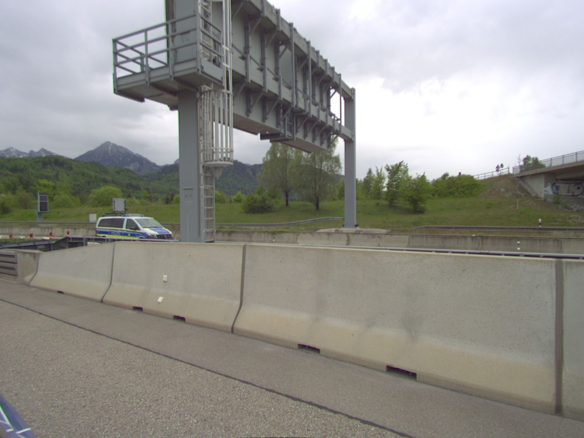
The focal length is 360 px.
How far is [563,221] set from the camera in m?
39.7

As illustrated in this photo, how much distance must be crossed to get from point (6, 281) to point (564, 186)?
62686 millimetres

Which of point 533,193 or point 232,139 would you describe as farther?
point 533,193

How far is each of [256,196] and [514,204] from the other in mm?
36417

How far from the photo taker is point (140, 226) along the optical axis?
2038 cm

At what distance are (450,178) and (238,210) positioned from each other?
117 feet

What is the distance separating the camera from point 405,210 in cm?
5182

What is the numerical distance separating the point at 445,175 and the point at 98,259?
63.3 metres

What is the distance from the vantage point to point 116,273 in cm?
686

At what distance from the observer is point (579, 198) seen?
5132 centimetres

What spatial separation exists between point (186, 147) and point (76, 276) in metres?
3.97

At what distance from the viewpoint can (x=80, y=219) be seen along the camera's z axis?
216 ft

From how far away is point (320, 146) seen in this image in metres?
19.7

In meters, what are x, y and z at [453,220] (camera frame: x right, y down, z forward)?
(18.05, 0.16, 41.19)

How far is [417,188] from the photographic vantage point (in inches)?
1939

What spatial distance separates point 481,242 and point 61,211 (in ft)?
262

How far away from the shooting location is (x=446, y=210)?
5139 cm

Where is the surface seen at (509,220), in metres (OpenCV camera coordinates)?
(23.78, 0.18, 40.55)

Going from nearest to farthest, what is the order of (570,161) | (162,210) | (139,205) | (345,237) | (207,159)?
(207,159)
(345,237)
(570,161)
(162,210)
(139,205)

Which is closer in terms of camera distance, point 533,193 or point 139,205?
point 533,193

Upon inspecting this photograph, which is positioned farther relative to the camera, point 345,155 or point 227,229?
point 227,229

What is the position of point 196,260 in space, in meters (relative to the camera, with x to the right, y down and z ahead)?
(-1.46, 0.61, 5.55)

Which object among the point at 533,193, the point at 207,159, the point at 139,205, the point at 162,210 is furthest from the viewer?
the point at 139,205
